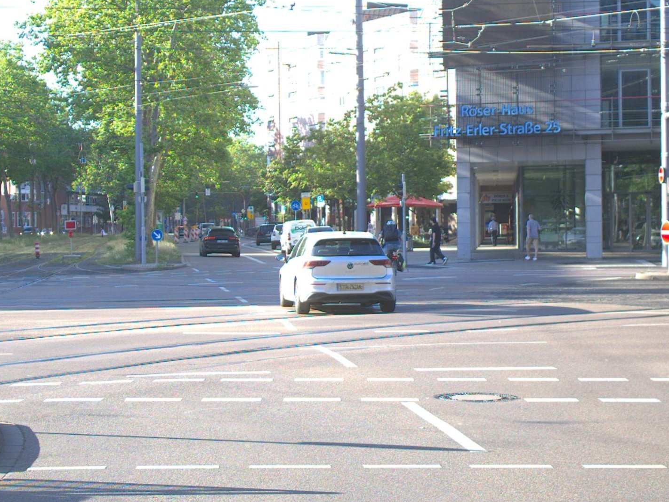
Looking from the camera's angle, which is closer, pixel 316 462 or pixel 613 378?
pixel 316 462

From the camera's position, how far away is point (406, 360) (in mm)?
18242

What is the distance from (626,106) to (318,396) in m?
48.7

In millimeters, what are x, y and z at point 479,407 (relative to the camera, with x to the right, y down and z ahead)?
(1242, 1324, 13835)

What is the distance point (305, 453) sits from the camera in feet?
36.2

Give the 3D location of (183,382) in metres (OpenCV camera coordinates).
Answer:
(-1.49, 1.30, 15.93)

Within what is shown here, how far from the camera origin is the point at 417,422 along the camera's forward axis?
42.0 ft

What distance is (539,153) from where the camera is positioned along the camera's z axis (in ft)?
210

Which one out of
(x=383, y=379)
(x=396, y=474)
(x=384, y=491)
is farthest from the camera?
(x=383, y=379)

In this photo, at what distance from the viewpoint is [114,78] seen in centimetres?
6617

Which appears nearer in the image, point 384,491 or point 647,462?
point 384,491

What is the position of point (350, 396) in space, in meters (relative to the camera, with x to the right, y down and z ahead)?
(0.14, 1.31, 14.69)

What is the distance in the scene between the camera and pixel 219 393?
14.9m

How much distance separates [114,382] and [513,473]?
6835 millimetres

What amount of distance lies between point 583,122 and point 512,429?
5195 cm

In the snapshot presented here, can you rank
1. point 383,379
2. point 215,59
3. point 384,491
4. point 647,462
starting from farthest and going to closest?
point 215,59, point 383,379, point 647,462, point 384,491

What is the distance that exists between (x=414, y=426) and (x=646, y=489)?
10.1ft

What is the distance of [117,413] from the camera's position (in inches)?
525

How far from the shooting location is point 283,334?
23022 mm

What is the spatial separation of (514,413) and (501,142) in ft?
169

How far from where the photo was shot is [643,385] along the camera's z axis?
15678 mm

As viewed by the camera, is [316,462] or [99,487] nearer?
[99,487]

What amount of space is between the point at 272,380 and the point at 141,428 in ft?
12.8
